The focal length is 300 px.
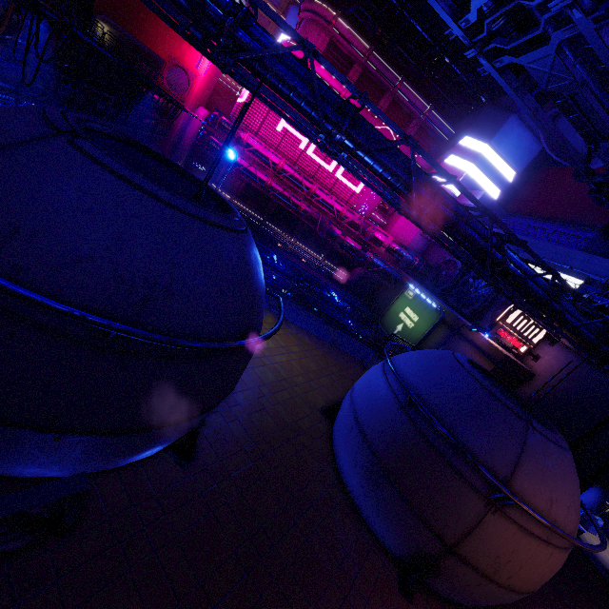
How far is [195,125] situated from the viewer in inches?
1780

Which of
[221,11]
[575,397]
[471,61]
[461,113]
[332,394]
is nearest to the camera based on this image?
[221,11]

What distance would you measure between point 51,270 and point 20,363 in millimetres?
1242

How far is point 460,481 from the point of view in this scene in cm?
757

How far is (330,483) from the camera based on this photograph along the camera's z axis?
367 inches

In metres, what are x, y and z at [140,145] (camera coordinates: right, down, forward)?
(-3.89, -3.77, 7.21)

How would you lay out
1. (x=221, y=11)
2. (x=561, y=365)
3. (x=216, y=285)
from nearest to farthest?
1. (x=216, y=285)
2. (x=221, y=11)
3. (x=561, y=365)

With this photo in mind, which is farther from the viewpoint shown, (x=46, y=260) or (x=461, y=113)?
(x=461, y=113)

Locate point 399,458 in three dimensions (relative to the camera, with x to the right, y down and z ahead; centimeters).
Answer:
(258, 419, 830)

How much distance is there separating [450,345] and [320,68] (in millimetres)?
34472

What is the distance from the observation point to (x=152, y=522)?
5734 millimetres

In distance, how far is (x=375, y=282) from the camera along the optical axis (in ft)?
131

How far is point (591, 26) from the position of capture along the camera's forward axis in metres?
4.52

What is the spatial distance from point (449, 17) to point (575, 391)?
22150mm

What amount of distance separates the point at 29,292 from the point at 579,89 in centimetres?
946

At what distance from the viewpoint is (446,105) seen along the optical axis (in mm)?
44969

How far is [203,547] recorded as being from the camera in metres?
5.90

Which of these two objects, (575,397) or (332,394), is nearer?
(332,394)

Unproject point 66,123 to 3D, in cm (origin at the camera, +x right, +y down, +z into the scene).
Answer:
(-378, -287, 482)

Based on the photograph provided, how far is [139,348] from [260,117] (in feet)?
130

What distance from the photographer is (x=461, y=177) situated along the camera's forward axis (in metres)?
37.6

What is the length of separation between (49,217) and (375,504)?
31.9ft

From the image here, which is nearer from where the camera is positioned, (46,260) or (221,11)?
(46,260)
